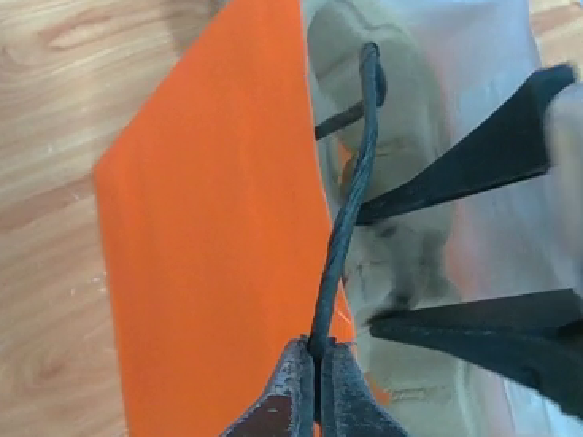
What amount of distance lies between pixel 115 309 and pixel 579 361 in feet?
1.041

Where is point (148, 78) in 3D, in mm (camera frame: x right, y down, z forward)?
(-97, -94, 483)

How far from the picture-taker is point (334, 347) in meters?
0.134

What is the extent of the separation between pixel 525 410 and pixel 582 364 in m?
0.119

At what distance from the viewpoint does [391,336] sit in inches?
9.63

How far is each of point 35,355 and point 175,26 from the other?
246 mm

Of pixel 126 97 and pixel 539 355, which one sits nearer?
pixel 539 355

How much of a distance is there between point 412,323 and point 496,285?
0.222ft

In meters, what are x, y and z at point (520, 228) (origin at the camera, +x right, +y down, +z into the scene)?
(0.094, 0.004, 0.278)

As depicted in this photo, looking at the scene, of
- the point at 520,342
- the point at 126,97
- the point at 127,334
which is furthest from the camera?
the point at 126,97

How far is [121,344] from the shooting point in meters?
0.420

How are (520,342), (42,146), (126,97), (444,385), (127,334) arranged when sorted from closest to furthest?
(520,342), (444,385), (127,334), (42,146), (126,97)

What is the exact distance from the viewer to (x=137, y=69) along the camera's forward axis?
480 millimetres

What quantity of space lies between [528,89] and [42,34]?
1.226 feet

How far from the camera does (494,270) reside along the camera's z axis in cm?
28.8

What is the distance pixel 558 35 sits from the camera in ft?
2.315

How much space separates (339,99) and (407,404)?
12.7 centimetres

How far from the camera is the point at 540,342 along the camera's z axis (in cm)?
18.1

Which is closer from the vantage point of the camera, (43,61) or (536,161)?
(536,161)

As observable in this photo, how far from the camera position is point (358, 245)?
0.806ft

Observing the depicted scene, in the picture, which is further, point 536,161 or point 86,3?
point 86,3

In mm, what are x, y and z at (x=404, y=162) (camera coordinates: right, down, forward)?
(45, -22, 274)

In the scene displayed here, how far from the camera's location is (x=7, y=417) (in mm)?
393
